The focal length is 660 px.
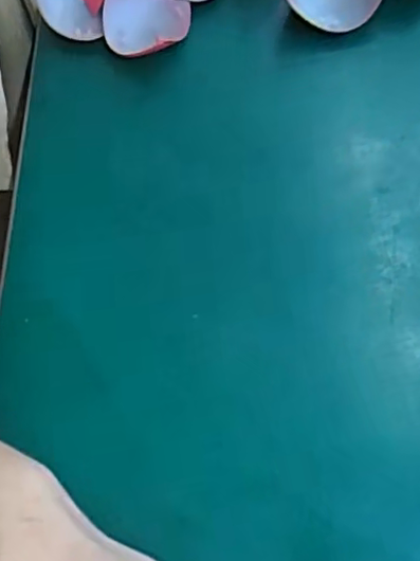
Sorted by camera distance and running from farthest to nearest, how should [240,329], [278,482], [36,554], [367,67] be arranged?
[367,67] > [240,329] > [278,482] > [36,554]

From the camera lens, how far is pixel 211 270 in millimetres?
334

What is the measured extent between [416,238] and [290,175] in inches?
2.89

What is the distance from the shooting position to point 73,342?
0.314 meters

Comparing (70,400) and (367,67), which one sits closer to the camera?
(70,400)

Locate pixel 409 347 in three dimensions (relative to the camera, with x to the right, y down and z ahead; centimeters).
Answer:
(9.2, 3.1, 31.3)

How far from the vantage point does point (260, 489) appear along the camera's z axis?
289mm

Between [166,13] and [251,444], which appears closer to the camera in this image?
[251,444]

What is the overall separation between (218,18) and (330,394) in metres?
0.254

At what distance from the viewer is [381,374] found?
0.308 metres

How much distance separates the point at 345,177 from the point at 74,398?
0.603ft

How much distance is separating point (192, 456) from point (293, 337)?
0.073m

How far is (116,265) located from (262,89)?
15.0 centimetres

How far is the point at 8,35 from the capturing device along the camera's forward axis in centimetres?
44.7

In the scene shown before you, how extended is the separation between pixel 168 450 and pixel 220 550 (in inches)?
1.74

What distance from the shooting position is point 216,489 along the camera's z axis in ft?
0.942

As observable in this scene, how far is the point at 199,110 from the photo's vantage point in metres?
0.380

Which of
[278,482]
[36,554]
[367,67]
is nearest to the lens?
[36,554]

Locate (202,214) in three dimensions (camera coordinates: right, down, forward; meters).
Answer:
(-0.004, -0.035, 0.349)

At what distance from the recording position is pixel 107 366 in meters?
0.308

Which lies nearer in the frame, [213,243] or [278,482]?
[278,482]

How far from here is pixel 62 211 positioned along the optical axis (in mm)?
356

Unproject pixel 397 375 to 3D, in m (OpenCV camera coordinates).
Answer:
(0.085, 0.043, 0.308)
